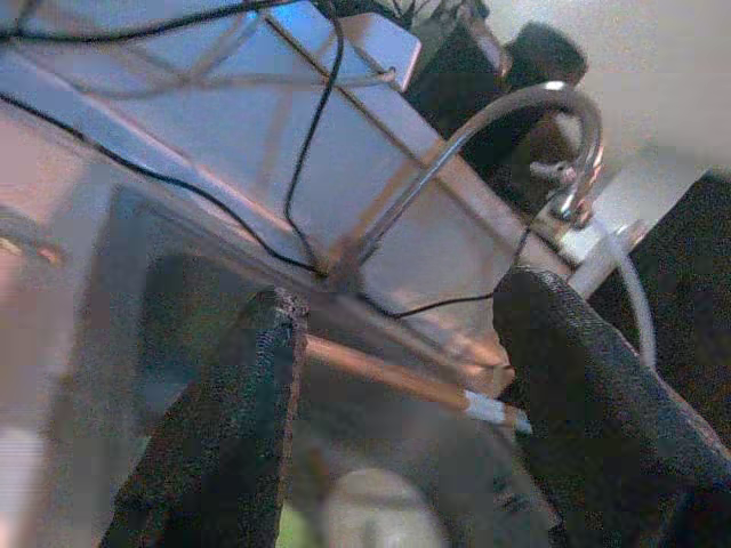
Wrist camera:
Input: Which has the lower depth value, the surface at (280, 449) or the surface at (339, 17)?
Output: surface at (280, 449)
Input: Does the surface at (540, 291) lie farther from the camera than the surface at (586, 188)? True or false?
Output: false
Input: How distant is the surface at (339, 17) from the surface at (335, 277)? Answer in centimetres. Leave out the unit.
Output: 27.3
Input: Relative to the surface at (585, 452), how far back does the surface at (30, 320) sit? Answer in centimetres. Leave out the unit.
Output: 14.4
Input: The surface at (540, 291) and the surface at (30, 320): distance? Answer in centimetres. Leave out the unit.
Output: 22.6
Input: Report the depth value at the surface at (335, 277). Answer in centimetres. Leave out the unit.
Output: 54.5
